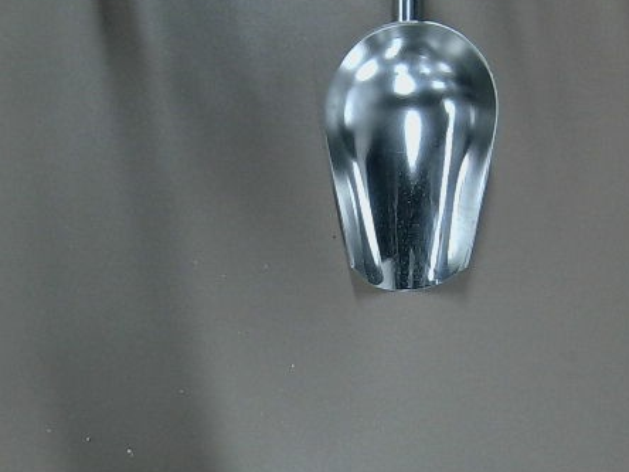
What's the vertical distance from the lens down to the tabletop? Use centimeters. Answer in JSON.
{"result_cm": 40.5}
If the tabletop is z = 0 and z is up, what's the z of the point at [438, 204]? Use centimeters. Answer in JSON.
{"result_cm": 2.6}
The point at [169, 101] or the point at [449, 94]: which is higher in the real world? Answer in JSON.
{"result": "point at [449, 94]"}
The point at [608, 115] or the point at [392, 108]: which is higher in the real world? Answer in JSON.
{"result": "point at [392, 108]"}
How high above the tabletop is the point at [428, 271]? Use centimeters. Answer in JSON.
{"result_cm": 1.8}
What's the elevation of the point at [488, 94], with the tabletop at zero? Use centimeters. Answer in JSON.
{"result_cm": 4.0}
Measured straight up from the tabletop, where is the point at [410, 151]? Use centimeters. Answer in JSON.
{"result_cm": 3.0}
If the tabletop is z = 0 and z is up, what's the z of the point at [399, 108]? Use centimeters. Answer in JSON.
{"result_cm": 3.3}
